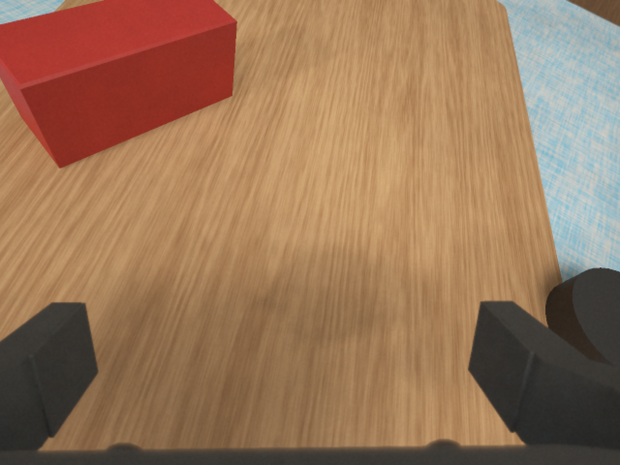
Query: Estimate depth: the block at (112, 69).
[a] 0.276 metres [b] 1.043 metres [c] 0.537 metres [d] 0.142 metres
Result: d
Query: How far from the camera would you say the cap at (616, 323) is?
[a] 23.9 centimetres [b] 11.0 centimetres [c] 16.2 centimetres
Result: c
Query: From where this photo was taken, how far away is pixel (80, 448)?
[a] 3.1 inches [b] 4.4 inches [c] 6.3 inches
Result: b
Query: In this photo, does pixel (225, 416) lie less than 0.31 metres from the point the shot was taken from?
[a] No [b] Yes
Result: b
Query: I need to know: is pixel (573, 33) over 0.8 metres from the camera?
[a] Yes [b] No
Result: b
